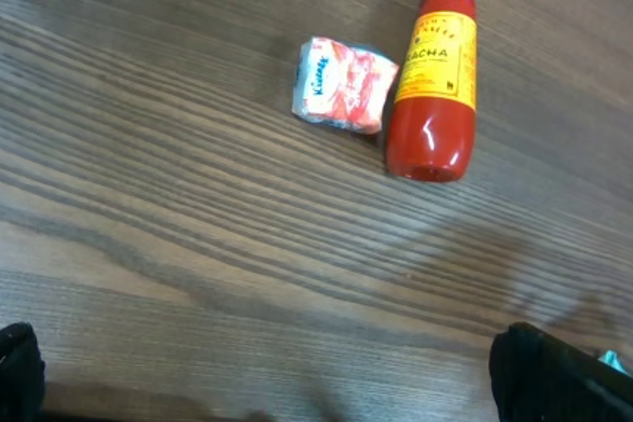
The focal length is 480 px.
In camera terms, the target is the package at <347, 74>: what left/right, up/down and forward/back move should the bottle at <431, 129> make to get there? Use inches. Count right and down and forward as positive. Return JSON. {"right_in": -2.3, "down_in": -1.5, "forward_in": 0.0}
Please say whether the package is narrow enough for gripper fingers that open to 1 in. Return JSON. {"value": false}
